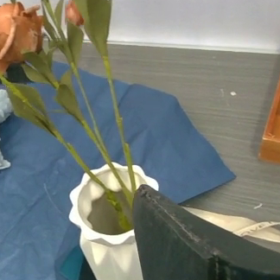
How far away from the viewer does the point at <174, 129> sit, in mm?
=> 567 millimetres, roughly.
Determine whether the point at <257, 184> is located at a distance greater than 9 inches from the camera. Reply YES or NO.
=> YES
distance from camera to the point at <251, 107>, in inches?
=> Maybe 25.4 inches.
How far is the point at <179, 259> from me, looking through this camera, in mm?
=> The camera is 98 millimetres from the point at <179, 259>.
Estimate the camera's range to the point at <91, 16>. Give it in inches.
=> It's 8.9 inches away.
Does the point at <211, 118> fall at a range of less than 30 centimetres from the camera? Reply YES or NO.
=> NO
